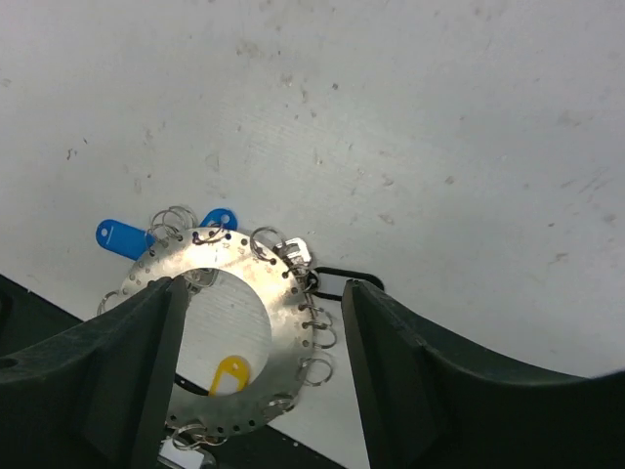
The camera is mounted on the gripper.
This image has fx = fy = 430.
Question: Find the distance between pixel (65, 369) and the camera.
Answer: It's 2.6 inches away.

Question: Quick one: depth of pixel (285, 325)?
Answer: Roughly 11.0 inches.

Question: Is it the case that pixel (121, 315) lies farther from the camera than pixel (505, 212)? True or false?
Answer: false

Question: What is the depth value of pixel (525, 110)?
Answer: Looks like 10.5 inches.

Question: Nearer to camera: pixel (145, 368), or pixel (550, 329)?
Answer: Pixel (145, 368) is in front.

